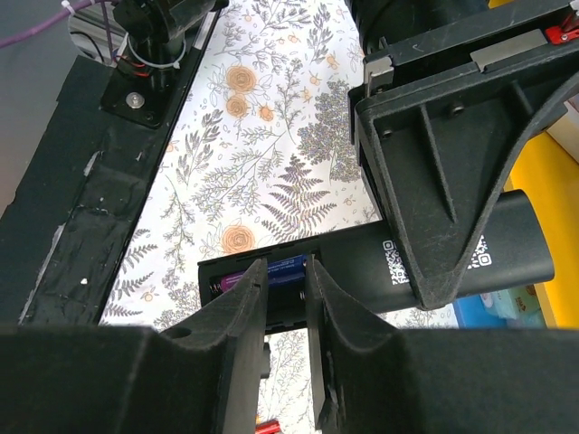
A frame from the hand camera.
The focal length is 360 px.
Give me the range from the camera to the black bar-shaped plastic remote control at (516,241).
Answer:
roughly 14.1 cm
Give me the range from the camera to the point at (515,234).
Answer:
roughly 14.1 cm
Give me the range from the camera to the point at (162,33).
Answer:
roughly 34.2 cm
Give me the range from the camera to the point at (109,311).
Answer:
roughly 37.0 cm
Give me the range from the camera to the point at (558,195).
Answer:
roughly 40.3 cm
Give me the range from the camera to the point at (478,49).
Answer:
roughly 14.0 cm
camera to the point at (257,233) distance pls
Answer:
roughly 43.4 cm
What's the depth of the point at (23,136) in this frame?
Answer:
roughly 37.8 cm
